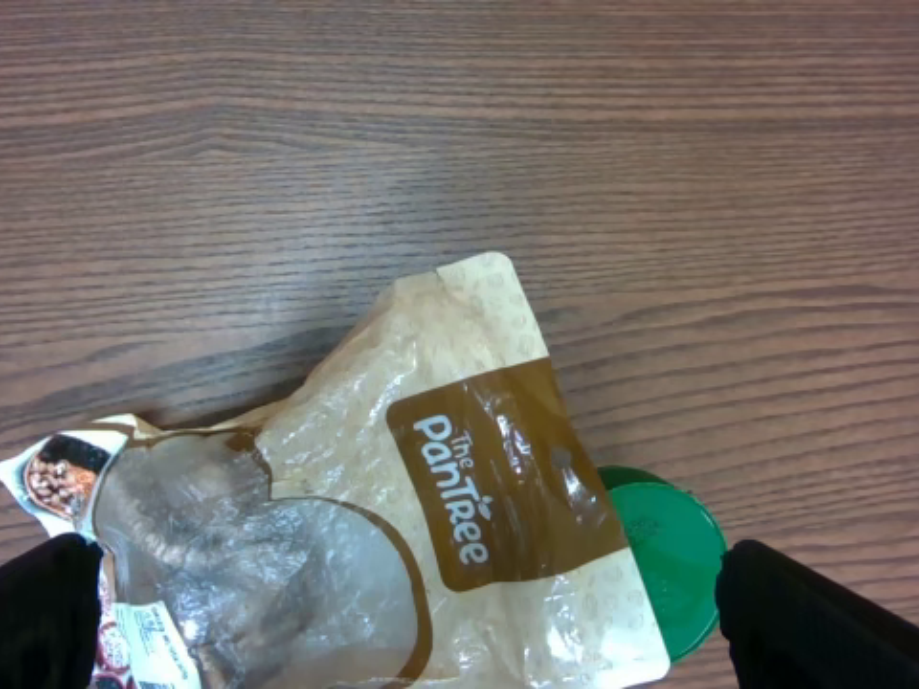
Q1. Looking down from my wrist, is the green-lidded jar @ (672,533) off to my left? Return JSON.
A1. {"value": false}

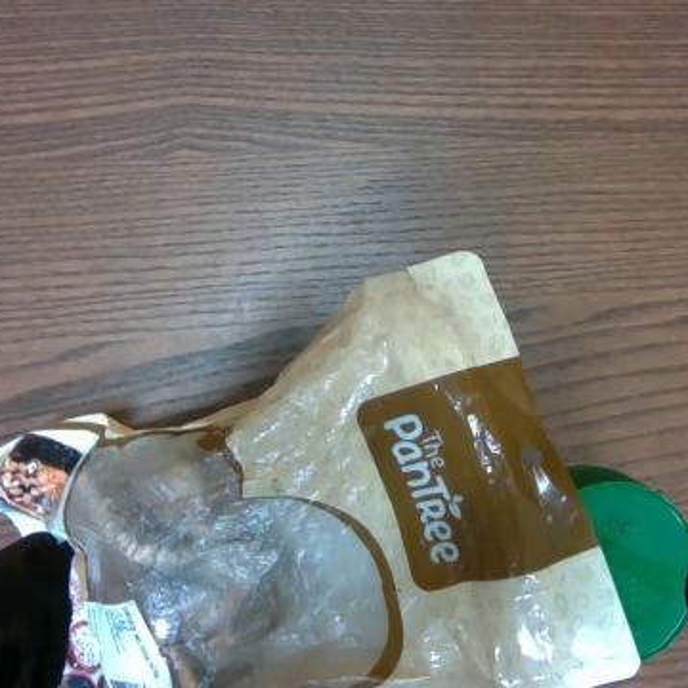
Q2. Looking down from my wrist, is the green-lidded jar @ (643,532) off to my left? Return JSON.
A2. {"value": false}

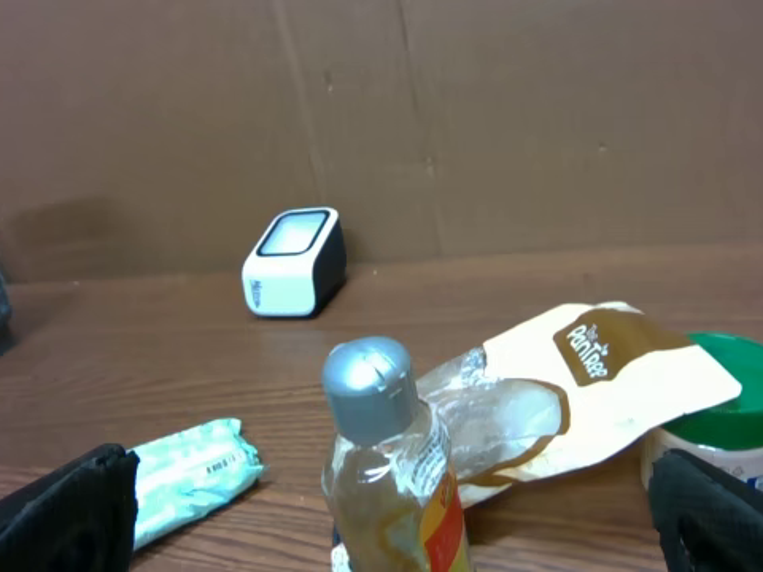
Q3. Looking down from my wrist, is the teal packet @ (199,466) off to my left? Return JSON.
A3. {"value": true}

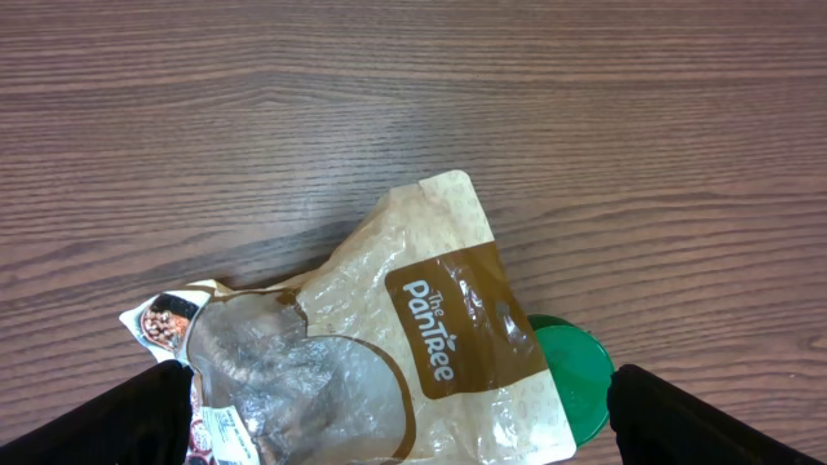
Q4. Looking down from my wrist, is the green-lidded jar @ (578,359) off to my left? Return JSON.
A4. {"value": false}

